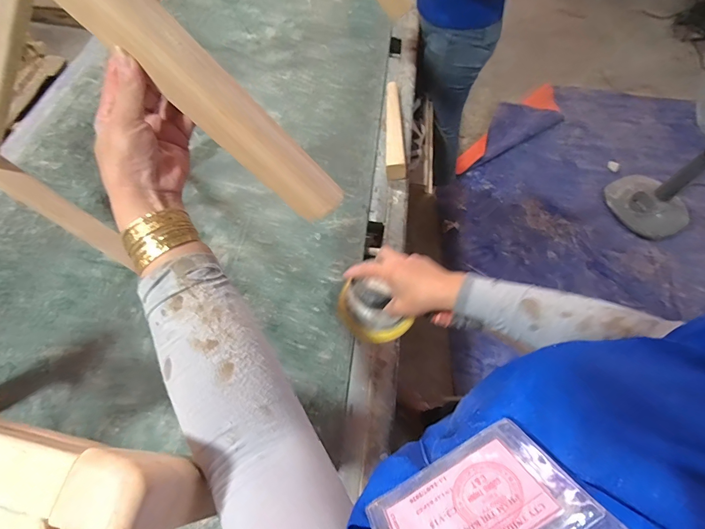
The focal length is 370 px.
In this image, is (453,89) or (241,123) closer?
(241,123)

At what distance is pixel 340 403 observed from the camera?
2.007ft

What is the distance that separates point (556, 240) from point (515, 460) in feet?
5.655

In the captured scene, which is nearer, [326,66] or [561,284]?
[326,66]

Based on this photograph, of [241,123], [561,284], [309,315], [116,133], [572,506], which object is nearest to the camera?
[572,506]

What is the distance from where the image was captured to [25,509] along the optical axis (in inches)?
7.01

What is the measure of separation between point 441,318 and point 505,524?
1.033 ft

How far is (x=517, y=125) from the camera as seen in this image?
2.036m

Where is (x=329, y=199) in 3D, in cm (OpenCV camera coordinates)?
(-2.3, -6.6, 37.5)

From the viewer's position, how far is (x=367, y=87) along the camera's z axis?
101.1 centimetres

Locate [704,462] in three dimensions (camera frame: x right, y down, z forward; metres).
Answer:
(0.153, 0.086, 0.161)

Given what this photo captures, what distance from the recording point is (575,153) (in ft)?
6.680

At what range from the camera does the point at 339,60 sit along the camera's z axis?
1.085 meters

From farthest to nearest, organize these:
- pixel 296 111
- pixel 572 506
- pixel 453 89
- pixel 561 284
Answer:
pixel 561 284 > pixel 453 89 > pixel 296 111 > pixel 572 506

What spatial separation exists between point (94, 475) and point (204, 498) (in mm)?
81

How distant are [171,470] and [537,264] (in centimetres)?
165.5

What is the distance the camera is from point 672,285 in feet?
5.338

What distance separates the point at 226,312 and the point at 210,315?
0.039ft

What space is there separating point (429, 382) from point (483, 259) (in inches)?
24.19

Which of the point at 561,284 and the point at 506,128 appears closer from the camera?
the point at 561,284

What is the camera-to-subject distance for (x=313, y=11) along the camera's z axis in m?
1.229

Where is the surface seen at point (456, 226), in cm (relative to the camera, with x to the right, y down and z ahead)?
(46.9, -17.1, 167.5)

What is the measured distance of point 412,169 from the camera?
0.999m
